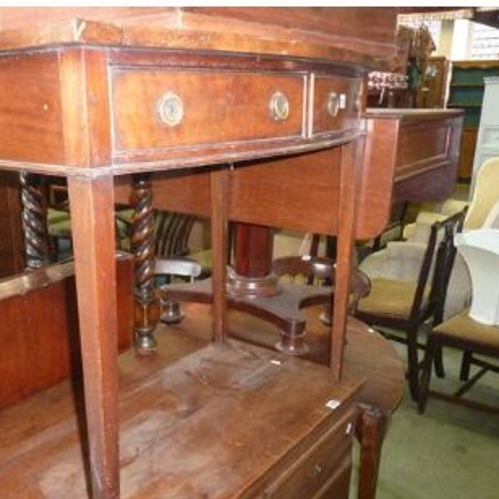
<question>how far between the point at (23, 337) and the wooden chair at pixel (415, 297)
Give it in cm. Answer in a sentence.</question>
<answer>Between the point at (23, 337) and the wooden chair at pixel (415, 297), the distance is 239.6 cm.</answer>
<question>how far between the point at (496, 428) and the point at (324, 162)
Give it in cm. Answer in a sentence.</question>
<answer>Between the point at (496, 428) and the point at (324, 162), the distance is 215.7 cm.</answer>
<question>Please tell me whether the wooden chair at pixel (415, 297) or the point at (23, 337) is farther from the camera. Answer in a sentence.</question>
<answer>Checking the wooden chair at pixel (415, 297) against the point at (23, 337), the farther from the camera turns out to be the wooden chair at pixel (415, 297).</answer>
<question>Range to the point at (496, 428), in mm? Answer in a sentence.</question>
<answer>The camera sees the point at (496, 428) at a depth of 3531 mm.</answer>
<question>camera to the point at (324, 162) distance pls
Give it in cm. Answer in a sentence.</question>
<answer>Relative to the camera, the point at (324, 162) sits at a depth of 192.7 cm.</answer>
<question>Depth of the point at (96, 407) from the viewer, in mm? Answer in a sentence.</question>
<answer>Along the camera's viewing axis, the point at (96, 407) is 1174 mm out.</answer>
